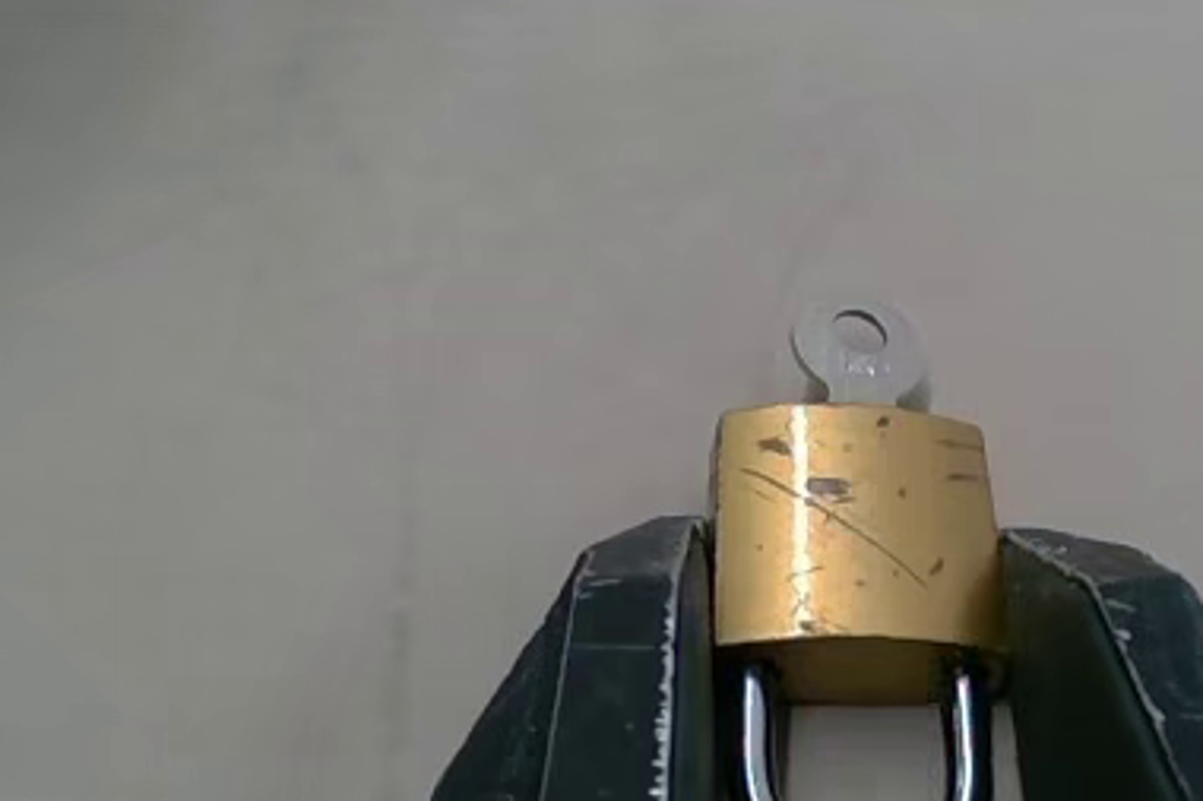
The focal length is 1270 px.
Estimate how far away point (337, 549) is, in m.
0.109
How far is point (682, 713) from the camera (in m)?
0.074
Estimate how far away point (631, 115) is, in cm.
14.6
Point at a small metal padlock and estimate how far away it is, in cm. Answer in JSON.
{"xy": [856, 536], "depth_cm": 9.7}
